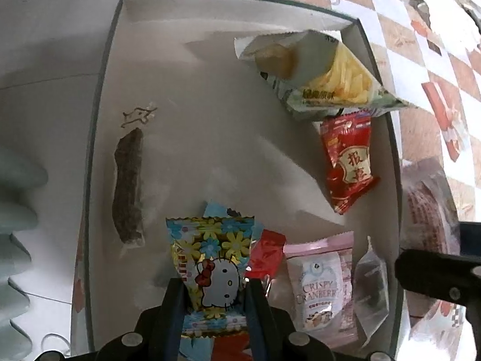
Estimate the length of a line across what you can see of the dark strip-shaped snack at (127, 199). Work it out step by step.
True span ≈ 6.8 cm
Edges: (127, 133), (127, 244)
Apparent span = 244 - 133 = 111 px
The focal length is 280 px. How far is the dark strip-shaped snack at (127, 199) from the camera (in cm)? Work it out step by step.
Depth = focal length × true span / apparent span = 280 × 6.8 / 111 = 17.2 cm
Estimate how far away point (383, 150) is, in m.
0.172
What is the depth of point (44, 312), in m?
0.687
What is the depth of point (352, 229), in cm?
18.2
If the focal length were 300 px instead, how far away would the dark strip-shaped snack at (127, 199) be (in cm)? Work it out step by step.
Depth = focal length × true span / apparent span = 300 × 6.8 / 111 = 18.4 cm
